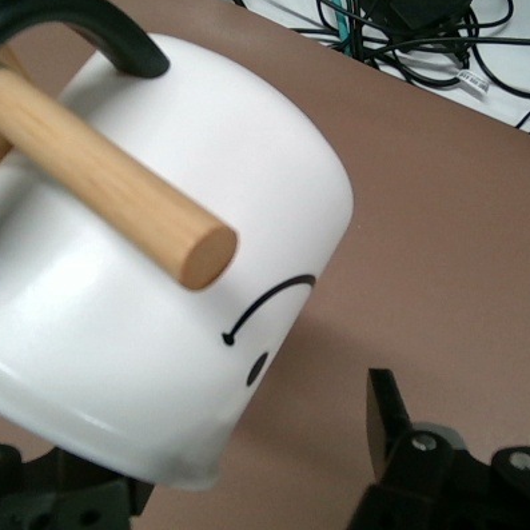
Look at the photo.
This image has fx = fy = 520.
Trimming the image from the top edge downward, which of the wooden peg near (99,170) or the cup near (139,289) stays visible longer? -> The cup.
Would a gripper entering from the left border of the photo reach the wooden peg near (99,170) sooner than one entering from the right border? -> Yes.
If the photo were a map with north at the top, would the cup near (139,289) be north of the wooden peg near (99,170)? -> No.
